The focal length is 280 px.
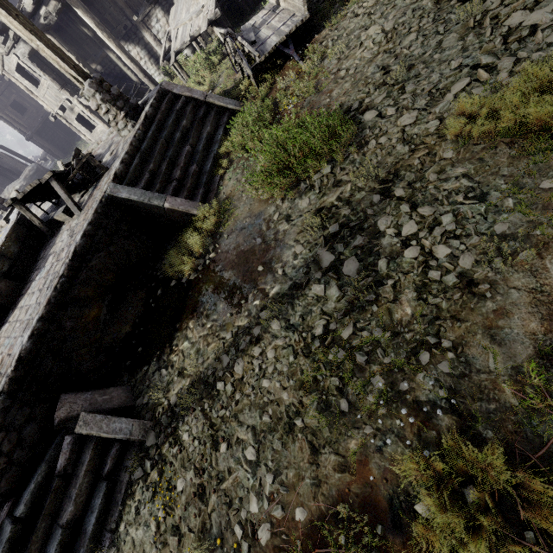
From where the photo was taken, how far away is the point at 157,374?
4.84m

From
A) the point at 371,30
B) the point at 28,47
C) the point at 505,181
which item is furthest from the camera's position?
the point at 28,47

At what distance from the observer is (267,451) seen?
315 centimetres

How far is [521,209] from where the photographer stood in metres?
2.70

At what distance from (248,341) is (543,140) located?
13.4 feet

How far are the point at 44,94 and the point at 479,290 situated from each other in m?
21.3

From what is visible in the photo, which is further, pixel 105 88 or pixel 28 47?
pixel 28 47

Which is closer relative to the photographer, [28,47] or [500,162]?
[500,162]

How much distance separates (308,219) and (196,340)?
107 inches

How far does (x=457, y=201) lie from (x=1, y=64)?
69.7ft

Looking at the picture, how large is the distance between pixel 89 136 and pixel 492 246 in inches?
838

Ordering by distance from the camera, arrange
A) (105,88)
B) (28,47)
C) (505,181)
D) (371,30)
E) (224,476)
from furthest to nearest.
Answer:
(28,47) → (105,88) → (371,30) → (224,476) → (505,181)

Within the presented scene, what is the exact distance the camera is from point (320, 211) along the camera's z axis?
431 centimetres

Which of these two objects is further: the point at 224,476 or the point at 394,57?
the point at 394,57

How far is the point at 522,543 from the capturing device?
190 centimetres

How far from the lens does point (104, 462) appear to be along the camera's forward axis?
4250mm

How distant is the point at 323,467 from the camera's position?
2.76 meters

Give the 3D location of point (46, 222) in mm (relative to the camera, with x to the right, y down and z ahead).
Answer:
(-6347, -1488, 7621)

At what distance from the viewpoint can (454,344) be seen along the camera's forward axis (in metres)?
2.58

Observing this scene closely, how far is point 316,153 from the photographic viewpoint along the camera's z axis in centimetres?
476

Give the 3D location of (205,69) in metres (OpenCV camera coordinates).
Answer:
(-2.70, -7.85, 10.48)

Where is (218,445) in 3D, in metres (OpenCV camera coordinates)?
(-0.75, 2.17, 3.55)

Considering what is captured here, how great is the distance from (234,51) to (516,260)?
9248mm
